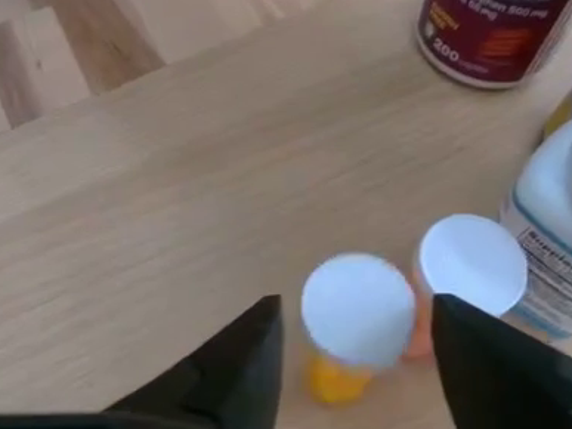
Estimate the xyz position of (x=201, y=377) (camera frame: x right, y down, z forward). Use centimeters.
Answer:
(-1.2, 2.3, 6.7)

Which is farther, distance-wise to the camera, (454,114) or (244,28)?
(244,28)

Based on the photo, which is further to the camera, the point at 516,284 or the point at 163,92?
the point at 163,92

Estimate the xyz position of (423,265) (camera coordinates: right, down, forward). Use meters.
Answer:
(0.032, 0.012, 0.109)

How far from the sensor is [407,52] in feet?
0.702

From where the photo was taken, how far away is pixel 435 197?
0.181 metres

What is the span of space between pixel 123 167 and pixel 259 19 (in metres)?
0.137

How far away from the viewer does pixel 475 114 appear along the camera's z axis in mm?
198

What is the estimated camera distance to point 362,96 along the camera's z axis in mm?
204

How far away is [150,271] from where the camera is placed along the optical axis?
0.173 meters

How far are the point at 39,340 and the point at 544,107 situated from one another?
0.214m

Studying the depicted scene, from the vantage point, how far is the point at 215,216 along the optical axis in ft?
0.596

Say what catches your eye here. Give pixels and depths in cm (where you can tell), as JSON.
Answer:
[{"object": "small orange bottle", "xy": [351, 324]}, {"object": "pinkish twin", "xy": [466, 274], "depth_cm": 10.8}]

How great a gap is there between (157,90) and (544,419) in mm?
190

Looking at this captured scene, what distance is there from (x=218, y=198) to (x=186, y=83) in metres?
0.058

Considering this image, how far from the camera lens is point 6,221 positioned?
0.182 metres

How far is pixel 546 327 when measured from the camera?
0.152m
